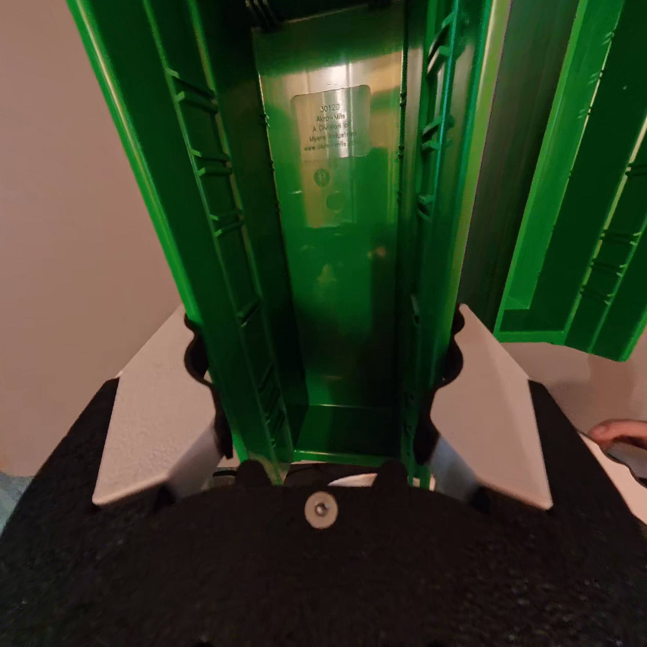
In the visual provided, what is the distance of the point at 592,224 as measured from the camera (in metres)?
0.226

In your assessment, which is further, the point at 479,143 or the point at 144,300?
the point at 144,300

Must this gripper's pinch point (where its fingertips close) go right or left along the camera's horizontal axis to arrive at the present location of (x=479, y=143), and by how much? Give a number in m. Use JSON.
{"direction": "right", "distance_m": 0.045}

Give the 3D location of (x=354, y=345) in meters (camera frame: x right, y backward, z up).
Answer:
(0.024, -0.210, -0.017)

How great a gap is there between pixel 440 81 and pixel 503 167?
0.144 meters

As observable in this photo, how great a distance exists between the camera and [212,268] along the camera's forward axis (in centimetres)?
11.6

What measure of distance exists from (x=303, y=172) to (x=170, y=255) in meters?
0.101

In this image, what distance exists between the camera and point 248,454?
0.149 metres

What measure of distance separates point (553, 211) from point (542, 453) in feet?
0.956

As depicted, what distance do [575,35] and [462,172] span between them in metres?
0.144

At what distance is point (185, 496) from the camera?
6.2cm

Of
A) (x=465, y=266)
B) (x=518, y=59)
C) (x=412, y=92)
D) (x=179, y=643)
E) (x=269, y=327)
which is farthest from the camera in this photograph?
(x=465, y=266)

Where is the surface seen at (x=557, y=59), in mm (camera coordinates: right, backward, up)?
(127, -147, 143)

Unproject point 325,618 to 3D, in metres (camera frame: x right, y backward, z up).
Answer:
(0.000, -0.038, -0.042)

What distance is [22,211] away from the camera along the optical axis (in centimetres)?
29.0

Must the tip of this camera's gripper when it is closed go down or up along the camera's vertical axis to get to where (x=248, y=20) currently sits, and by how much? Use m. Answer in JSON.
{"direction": "up", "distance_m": 0.139}

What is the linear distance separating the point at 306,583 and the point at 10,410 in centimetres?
61.8

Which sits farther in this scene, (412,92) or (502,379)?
(412,92)

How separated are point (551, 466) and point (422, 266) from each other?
0.082m

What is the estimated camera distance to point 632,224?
0.653ft

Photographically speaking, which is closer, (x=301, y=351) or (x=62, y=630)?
(x=62, y=630)

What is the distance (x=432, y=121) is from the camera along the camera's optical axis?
10.8cm

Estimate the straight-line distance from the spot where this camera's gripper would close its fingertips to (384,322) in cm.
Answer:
6.4

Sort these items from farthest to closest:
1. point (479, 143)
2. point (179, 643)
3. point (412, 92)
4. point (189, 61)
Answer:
point (412, 92) → point (189, 61) → point (479, 143) → point (179, 643)

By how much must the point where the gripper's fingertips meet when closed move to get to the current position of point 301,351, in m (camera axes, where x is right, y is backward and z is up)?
(-0.018, -0.069, -0.037)

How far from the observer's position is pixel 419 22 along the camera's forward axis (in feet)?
0.373

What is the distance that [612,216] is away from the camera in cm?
21.2
